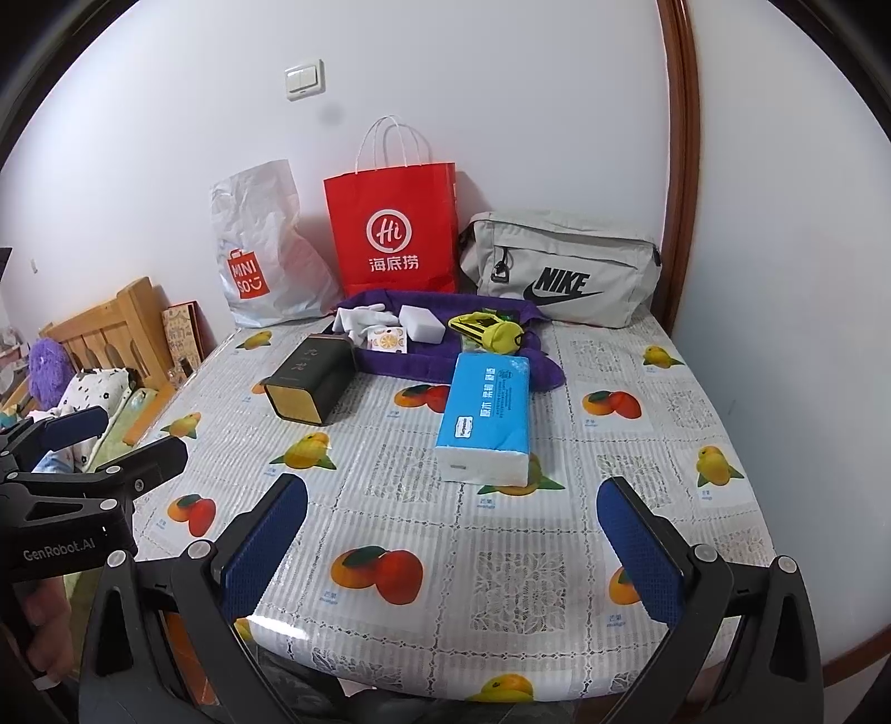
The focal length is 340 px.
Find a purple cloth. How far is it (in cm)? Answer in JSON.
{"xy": [423, 362], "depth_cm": 46.2}
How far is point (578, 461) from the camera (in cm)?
35.3
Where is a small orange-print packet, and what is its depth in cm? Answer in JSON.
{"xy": [385, 340], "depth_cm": 52.1}
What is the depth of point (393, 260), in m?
0.614
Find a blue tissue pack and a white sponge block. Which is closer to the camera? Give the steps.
Blue tissue pack: pixel (487, 416), depth ≈ 33.3 cm
White sponge block: pixel (423, 323), depth ≈ 52.2 cm
Compare the depths: 33.3 < 52.2
Closer: blue tissue pack
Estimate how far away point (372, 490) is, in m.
0.334
